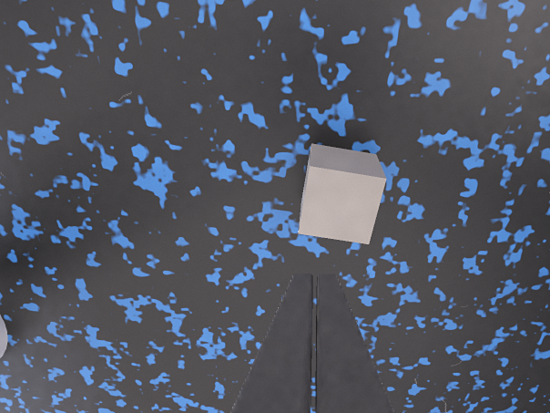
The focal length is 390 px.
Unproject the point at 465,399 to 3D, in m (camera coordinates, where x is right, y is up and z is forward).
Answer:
(0.132, -0.134, 0.257)

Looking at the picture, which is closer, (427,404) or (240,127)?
(240,127)

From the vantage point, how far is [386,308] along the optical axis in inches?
9.03

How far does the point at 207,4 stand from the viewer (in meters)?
0.17

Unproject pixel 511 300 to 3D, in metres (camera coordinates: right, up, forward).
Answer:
(0.141, -0.056, 0.218)

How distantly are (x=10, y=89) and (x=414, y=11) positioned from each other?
18.7 cm

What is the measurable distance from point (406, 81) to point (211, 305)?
0.550 ft

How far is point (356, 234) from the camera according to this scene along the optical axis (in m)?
0.17

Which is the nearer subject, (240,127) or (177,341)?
(240,127)

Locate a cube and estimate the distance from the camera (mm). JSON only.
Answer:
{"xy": [341, 194], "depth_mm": 165}

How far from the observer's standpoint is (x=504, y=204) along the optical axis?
193 mm

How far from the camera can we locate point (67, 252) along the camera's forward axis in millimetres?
233

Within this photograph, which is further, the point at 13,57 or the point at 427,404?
the point at 427,404

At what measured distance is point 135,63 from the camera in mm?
183

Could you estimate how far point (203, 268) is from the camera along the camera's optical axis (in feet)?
0.75

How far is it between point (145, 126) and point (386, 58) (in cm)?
11.8

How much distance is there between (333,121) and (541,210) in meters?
0.12

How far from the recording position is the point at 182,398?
28.0cm
